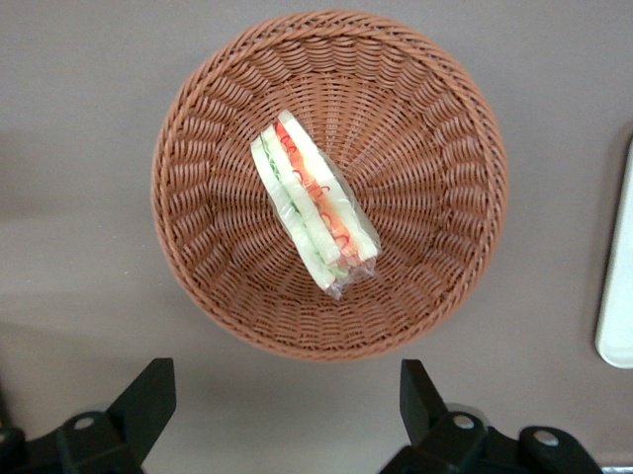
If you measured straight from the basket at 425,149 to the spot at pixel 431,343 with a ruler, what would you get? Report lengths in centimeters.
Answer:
20.9 centimeters
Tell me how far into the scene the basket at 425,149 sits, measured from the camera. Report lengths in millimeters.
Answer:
341 millimeters
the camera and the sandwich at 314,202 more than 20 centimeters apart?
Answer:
yep
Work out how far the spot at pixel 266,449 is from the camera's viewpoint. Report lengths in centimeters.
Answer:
46.2 centimeters
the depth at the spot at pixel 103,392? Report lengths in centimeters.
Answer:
43.8 centimeters
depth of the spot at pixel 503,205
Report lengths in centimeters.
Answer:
31.2 centimeters
